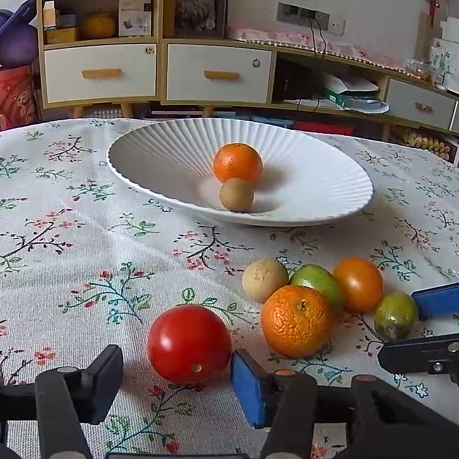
If the robot visits the partly hidden orange fruit seen at [297, 319] first and then the red tomato seen at [188, 345], which way does it travel between them, right or left?
[a] left [b] right
Answer:
[a]
Looking at a transparency of this image from its reverse side, is the white ribbed plate seen at [308, 184] to the left or right?
[a] right [b] left
Answer:
[b]
If the white ribbed plate seen at [308, 184] were pushed sideways toward the image's nearest edge, would it go right or left?
[a] right [b] left
Answer:
[a]
From the camera's view, does putting your hand on the left side of the partly hidden orange fruit seen at [297, 319] and pushing move the partly hidden orange fruit seen at [297, 319] toward the red tomato seen at [188, 345]?
[a] yes [b] no
Answer:
[b]
